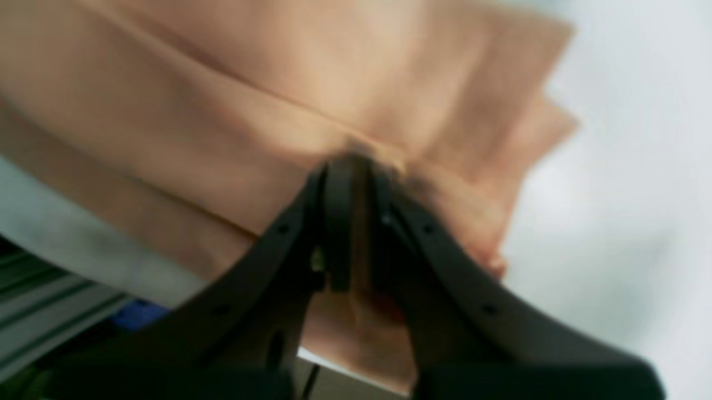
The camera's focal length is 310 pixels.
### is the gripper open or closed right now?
The gripper looks closed, with its fingers together.

### depth of the spot at <437, 147>
around 11.4 centimeters

### camera to the spot at <557, 21> distance pls
around 11.7 centimeters

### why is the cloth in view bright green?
It isn't, it's tan.

### Can you tell if the spot at <407, 127> is more than 20 centimeters away from the camera? Return a boolean.
false

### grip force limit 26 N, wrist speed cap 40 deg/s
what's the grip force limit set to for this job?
The grip force limit is 26 N.

### Report the depth value at the spot at <223, 83>.
around 11.0 centimeters

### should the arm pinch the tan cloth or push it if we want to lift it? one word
Pinch

